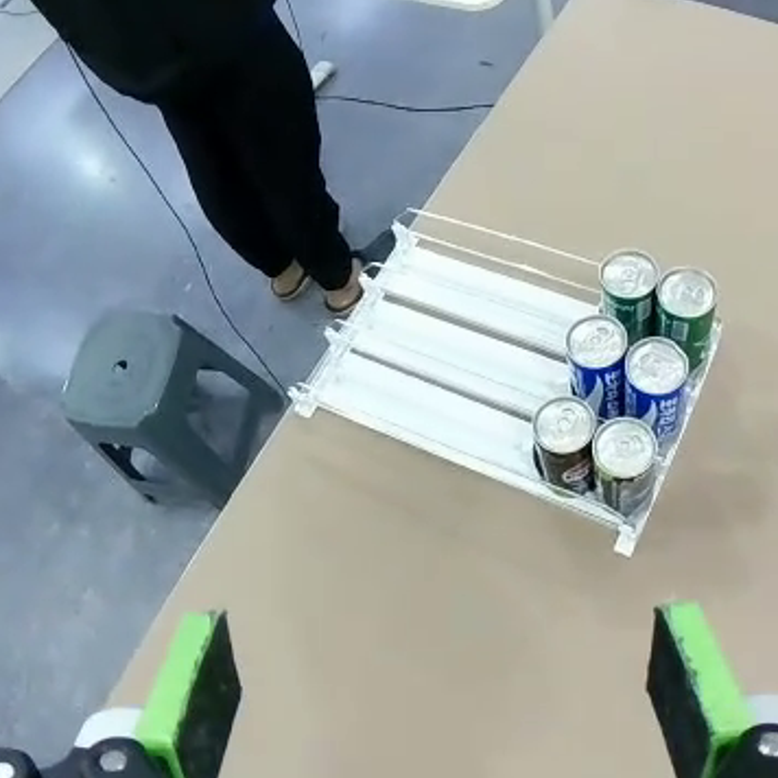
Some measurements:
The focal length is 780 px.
**Question:** narrower than 0.02 m, the dark can seen at (564,425)? Reply YES or NO.
**Answer:** NO.

**Question:** quick check: the stool seen at (127,394) or the dark can seen at (564,425) closer to cam?
**Answer:** dark can

**Question:** Depth reading at the green can seen at (687,296)? Give it in metres. Digits only.
**Answer:** 0.640

